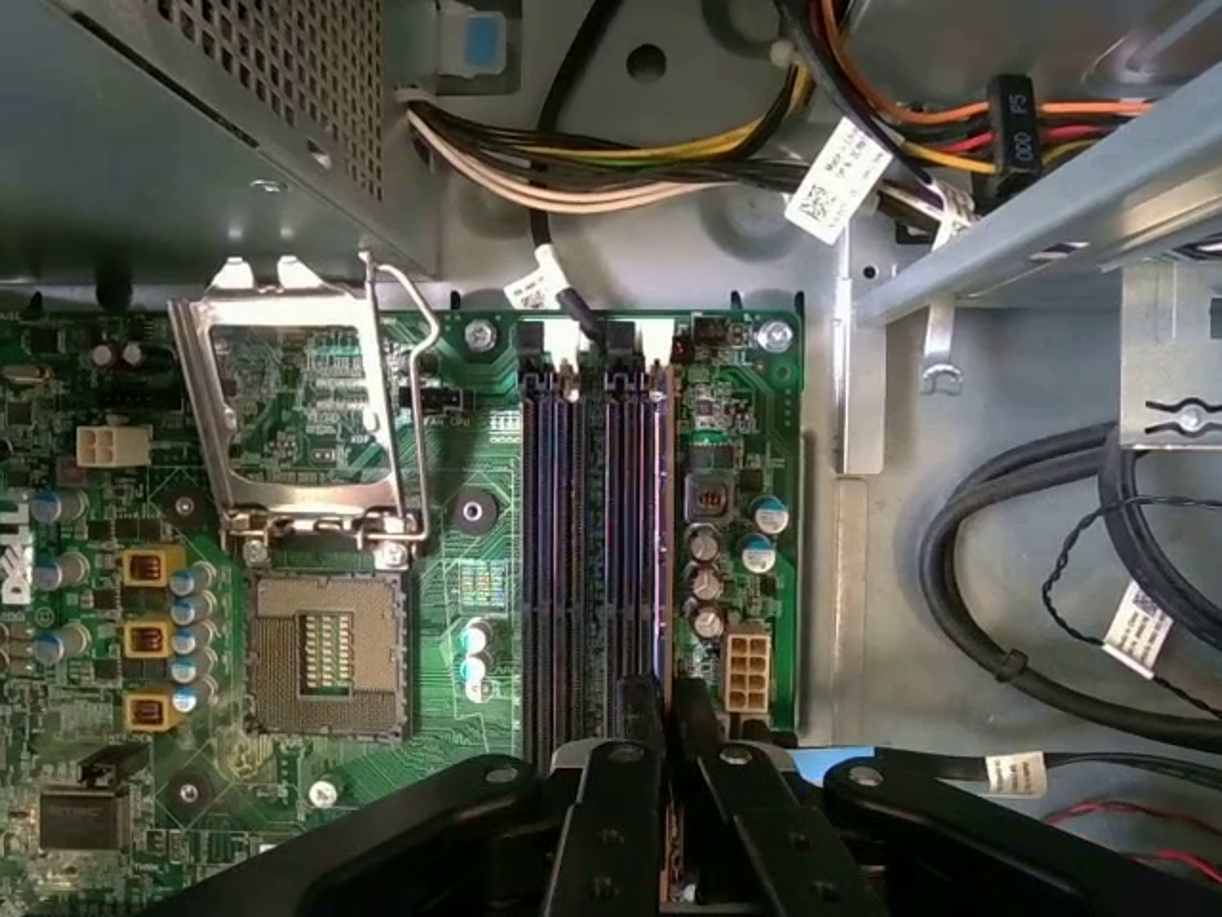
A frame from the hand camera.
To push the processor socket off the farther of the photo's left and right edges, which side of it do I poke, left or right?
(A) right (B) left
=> (B) left
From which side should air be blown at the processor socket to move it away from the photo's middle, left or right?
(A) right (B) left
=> (A) right
